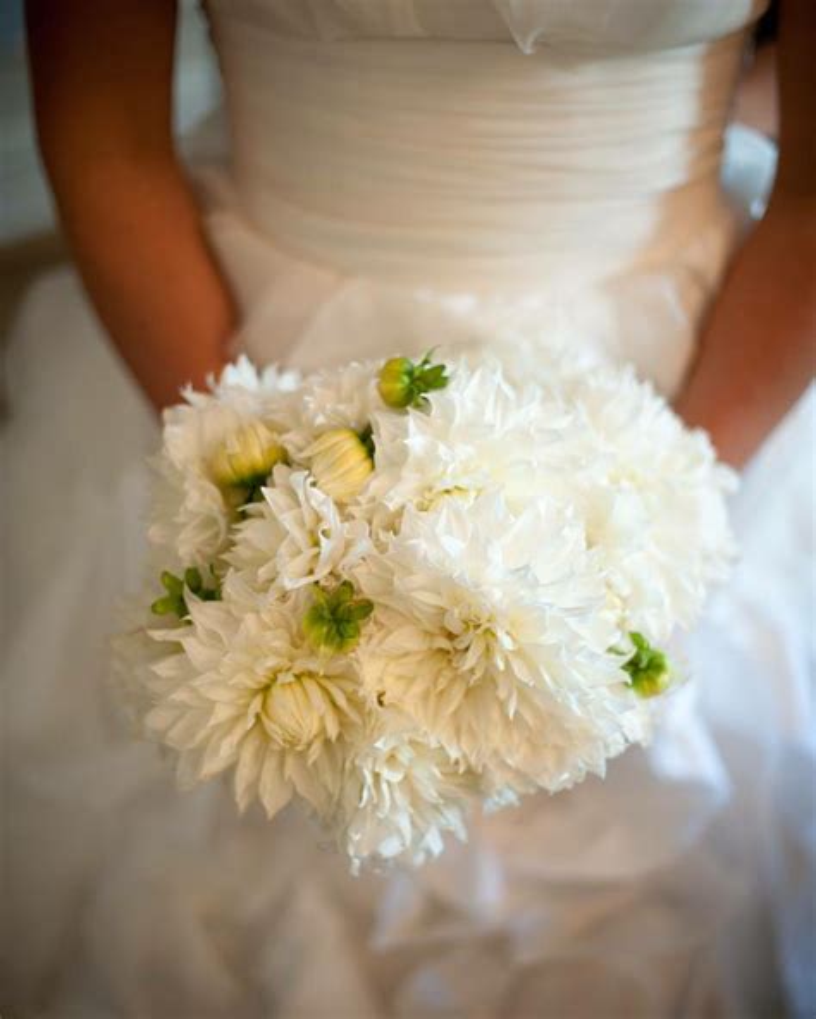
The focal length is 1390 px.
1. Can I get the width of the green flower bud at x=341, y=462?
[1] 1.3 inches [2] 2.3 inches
1
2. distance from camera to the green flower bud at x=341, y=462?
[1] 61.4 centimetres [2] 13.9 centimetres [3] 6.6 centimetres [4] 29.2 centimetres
1
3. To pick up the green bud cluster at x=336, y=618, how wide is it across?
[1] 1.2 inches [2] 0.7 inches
1
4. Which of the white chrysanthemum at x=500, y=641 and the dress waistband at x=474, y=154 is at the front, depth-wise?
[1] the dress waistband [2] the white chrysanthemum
2
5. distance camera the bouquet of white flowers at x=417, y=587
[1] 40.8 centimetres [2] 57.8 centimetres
2
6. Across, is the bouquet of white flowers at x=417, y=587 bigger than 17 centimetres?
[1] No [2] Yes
2
